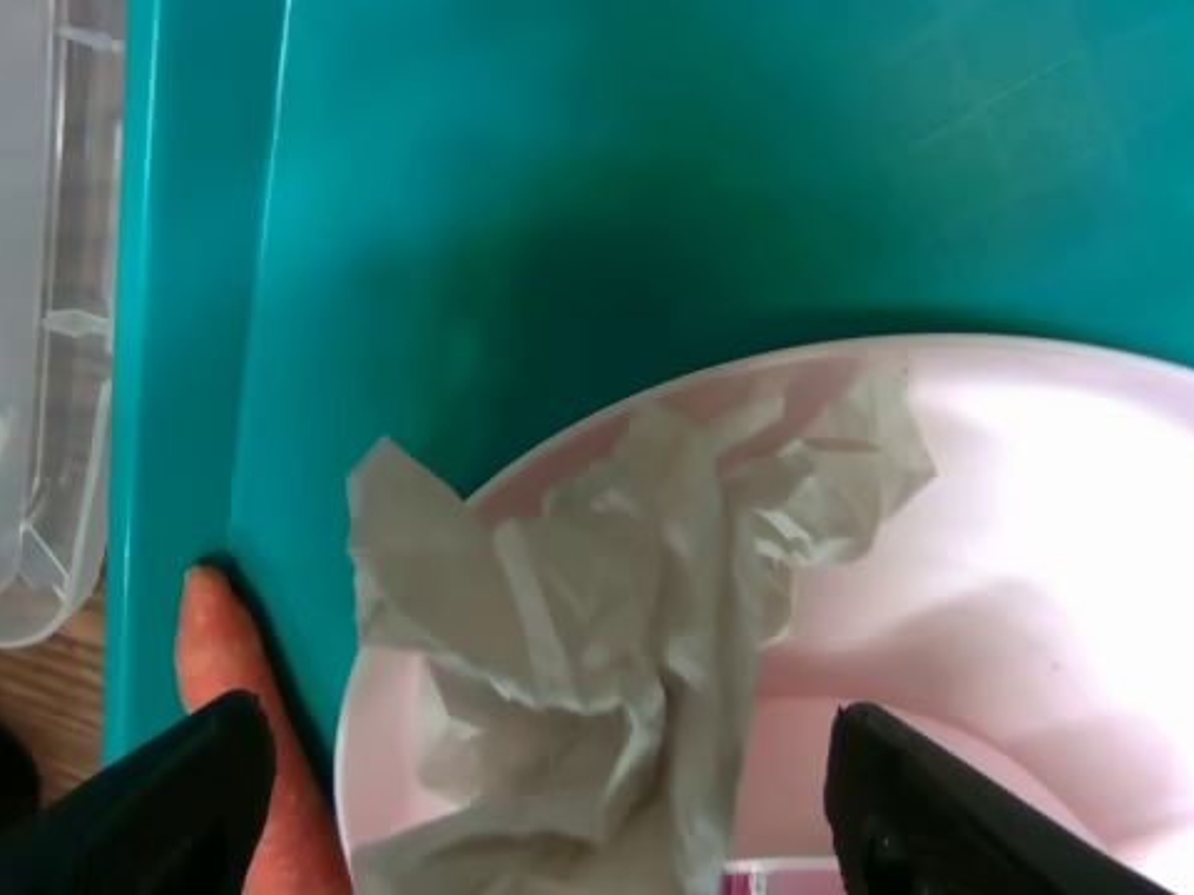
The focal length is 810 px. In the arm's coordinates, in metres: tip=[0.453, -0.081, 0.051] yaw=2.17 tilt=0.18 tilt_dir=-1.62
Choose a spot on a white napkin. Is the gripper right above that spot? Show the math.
White napkin: pixel (590, 612)
Going straight down, the gripper lands at: (546, 723)
Error right in the picture: about 0.005 m
Error up in the picture: about 0.012 m
Picture right, in the arm's axes = (cos(yaw), sin(yaw)) = (cos(2.17), sin(2.17)) = (-0.564, 0.826)
Picture up, in the arm's axes = (-sin(yaw), cos(yaw)) = (-0.826, -0.564)
Move = error right * picture right + error up * picture up = 0.005 * (-0.564, 0.826) + 0.012 * (-0.826, -0.564) = (-0.013, -0.003) m
New position = tip + move = (0.453, -0.081) + (-0.013, -0.003) = (0.440, -0.084) m
Distance to move = sqrt((-0.013)^2 + (-0.003)^2) = 0.013 m
Lined up (within 0.02 m)? 0.013 < 0.02, so yes
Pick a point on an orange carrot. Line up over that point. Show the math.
Orange carrot: pixel (220, 660)
Going straight down, the gripper lands at: (546, 723)
Error right in the picture: about -0.067 m
Error up in the picture: about -0.024 m, ignoring height (the point only appears above the landing spot because of the viewpoint)
Picture right, in the arm's axes = (cos(yaw), sin(yaw)) = (cos(2.17), sin(2.17)) = (-0.564, 0.826)
Picture up, in the arm's axes = (-sin(yaw), cos(yaw)) = (-0.826, -0.564)
Move = error right * picture right + error up * picture up = -0.067 * (-0.564, 0.826) + (-0.024) * (-0.826, -0.564) = (0.058, -0.042) m
New position = tip + move = (0.453, -0.081) + (0.058, -0.042) = (0.511, -0.123) m
Distance to move = sqrt(0.058^2 + (-0.042)^2) = 0.072 m
Lined up to begin with (within 0.02 m)? 0.072 >= 0.02, so no
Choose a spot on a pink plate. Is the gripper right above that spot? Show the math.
Pink plate: pixel (1088, 607)
Going straight down, the gripper lands at: (546, 723)
Error right in the picture: about 0.078 m
Error up in the picture: about 0.000 m
Picture right, in the arm's axes = (cos(yaw), sin(yaw)) = (cos(2.17), sin(2.17)) = (-0.564, 0.826)
Picture up, in the arm's axes = (-sin(yaw), cos(yaw)) = (-0.826, -0.564)
Move = error right * picture right + error up * picture up = 0.078 * (-0.564, 0.826) + 0.000 * (-0.826, -0.564) = (-0.044, 0.064) m
New position = tip + move = (0.453, -0.081) + (-0.044, 0.064) = (0.409, -0.017) m
Distance to move = sqrt((-0.044)^2 + 0.064^2) = 0.078 m
Lined up (within 0.02 m)? 0.078 >= 0.02, so no
